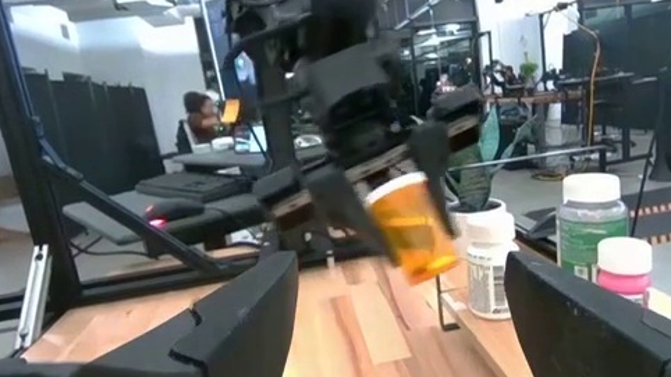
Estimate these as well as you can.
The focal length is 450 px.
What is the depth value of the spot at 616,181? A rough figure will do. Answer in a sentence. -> From the lens, the spot at 616,181 is about 16 in away.
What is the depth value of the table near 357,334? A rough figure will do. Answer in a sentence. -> From the lens, the table near 357,334 is about 20 in away.
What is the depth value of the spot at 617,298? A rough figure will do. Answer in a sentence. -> From the lens, the spot at 617,298 is about 3 in away.
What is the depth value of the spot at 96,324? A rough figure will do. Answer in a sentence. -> From the lens, the spot at 96,324 is about 26 in away.
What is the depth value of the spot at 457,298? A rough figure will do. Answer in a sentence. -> From the lens, the spot at 457,298 is about 18 in away.
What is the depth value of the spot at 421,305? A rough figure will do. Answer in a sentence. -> From the lens, the spot at 421,305 is about 22 in away.
